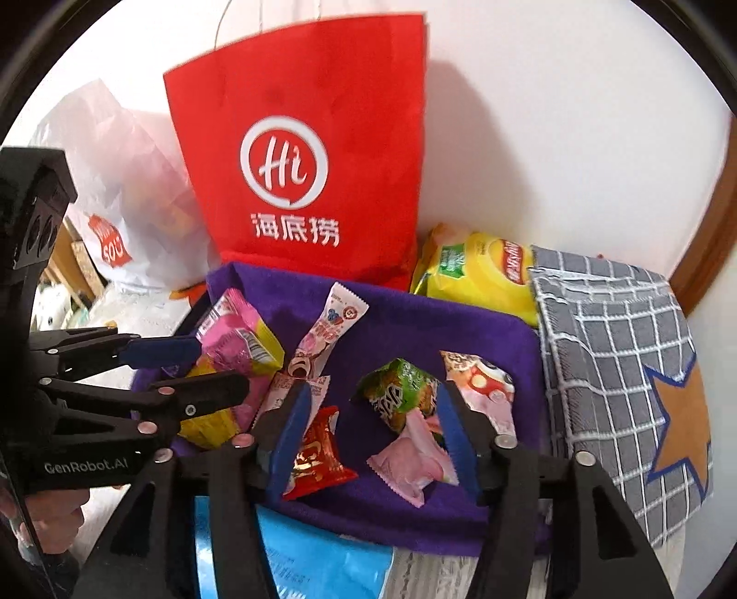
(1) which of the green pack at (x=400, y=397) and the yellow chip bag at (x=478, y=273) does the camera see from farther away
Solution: the yellow chip bag
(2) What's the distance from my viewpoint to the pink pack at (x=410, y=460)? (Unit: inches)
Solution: 6 in
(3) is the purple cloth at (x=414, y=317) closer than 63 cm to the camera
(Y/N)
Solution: Y
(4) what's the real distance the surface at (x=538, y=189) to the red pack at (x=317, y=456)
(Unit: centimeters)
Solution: 35 cm
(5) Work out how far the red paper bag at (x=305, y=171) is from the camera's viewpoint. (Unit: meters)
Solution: 0.20 m
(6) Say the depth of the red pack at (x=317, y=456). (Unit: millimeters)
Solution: 174 mm
